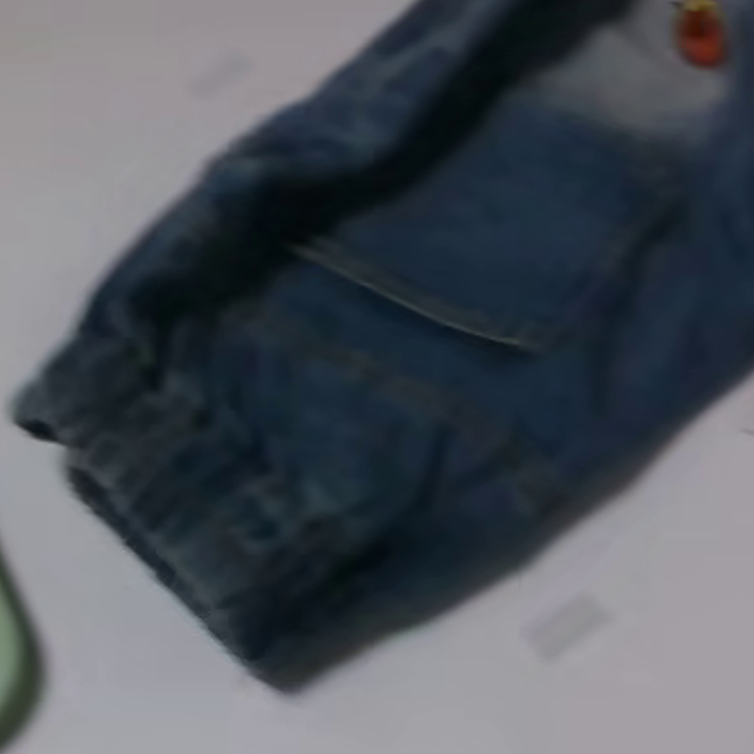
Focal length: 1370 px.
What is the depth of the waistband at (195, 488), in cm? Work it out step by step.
True size ≈ 5.4 cm
Edge pixels: (136, 548), (251, 433)
Size in pixels = √((251 − 136)² + (548 − 433)²) = 163 px
Distance = focal length × true size ÷ size in pixels = 1370 × 5.4 ÷ 163 = 45.4 cm
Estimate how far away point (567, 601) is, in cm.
45.2
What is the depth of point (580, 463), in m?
0.458
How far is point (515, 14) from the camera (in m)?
0.513
